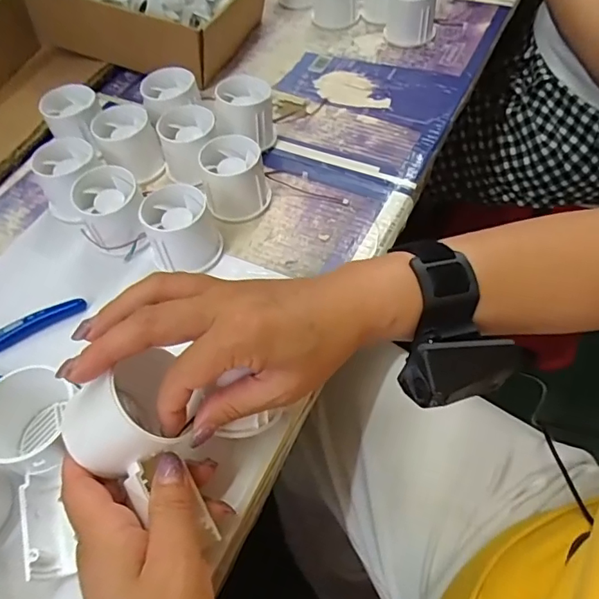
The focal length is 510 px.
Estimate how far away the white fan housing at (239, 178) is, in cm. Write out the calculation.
Endpoints: (223, 135), (245, 221)
True size ≈ 7.6 cm
Size in pixels = sqrt((245 - 223)^2 + (221 - 135)^2) = 89 px
Depth = focal length * true size / size in pixels = 510 * 7.6 / 89 = 43.6 cm
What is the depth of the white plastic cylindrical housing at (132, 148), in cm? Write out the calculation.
Endpoints: (111, 106), (145, 183)
True size ≈ 7.7 cm
Size in pixels = sqrt((145 - 111)^2 + (183 - 106)^2) = 84 px
Depth = focal length * true size / size in pixels = 510 * 7.7 / 84 = 46.8 cm
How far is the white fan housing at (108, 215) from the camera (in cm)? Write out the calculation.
Endpoints: (111, 165), (111, 254)
True size ≈ 7.3 cm
Size in pixels = 254 - 165 = 89 px
Depth = focal length * true size / size in pixels = 510 * 7.3 / 89 = 41.8 cm
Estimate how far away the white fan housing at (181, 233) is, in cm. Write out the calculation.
Endpoints: (165, 186), (199, 272)
True size ≈ 7.4 cm
Size in pixels = sqrt((199 - 165)^2 + (272 - 186)^2) = 92 px
Depth = focal length * true size / size in pixels = 510 * 7.4 / 92 = 41.0 cm
